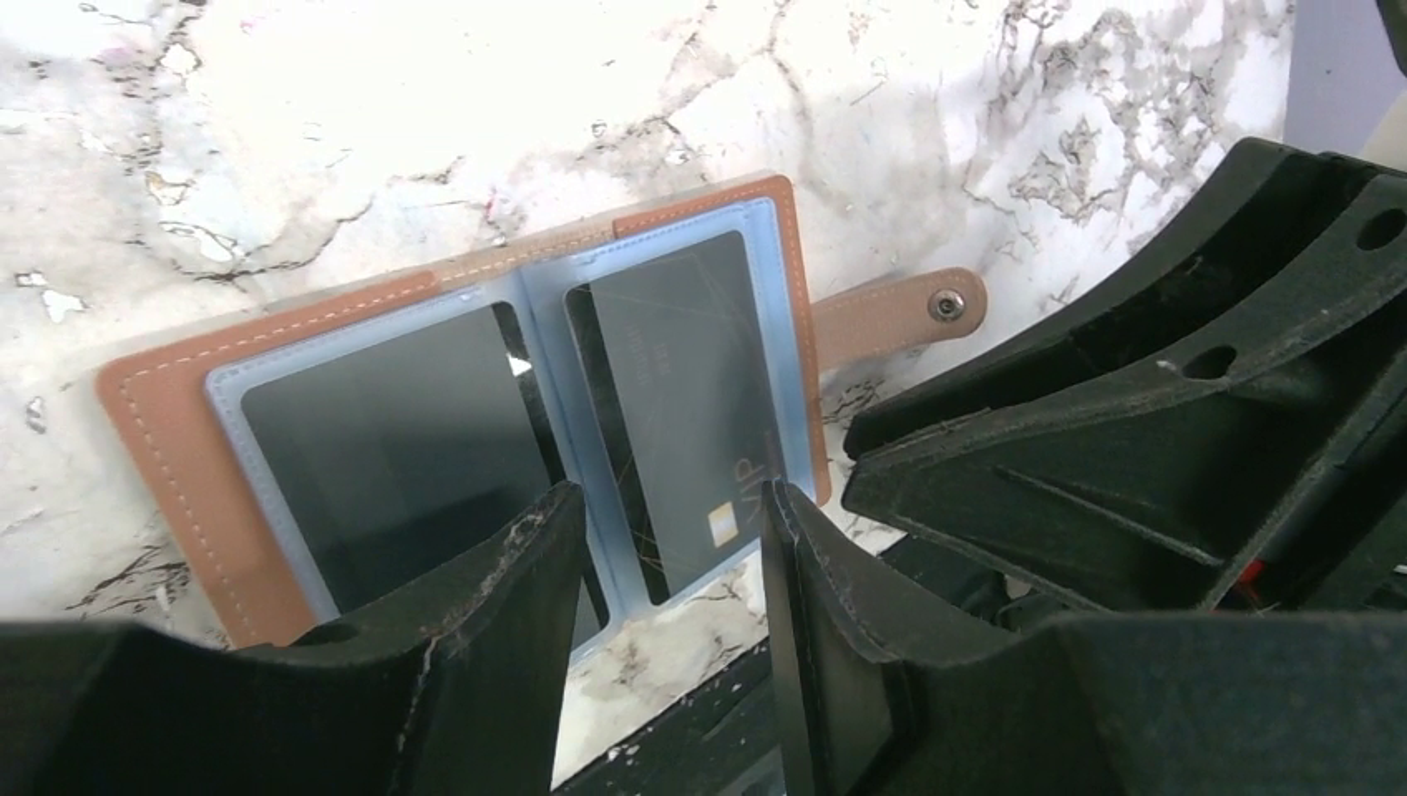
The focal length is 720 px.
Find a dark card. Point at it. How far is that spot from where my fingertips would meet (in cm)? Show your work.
Where the fingertips would meet: pixel (675, 497), depth: about 14.9 cm
Dark card: pixel (402, 431), depth: about 14.0 cm
Forward = object depth - fingertip depth = 14.0 - 14.9 = -0.9 cm
Right of the fingertips: about -5.3 cm
Down from the fingertips: about -1.4 cm
Total distance = sqrt(forward^2 + right^2 + down^2) = sqrt((-0.9)^2 + (-5.3)^2 + (-1.4)^2) = 5.6 cm
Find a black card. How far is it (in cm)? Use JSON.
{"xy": [666, 330], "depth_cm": 17.3}
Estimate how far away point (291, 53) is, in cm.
12.7
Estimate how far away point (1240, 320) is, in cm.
13.9
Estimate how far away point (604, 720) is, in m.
0.20
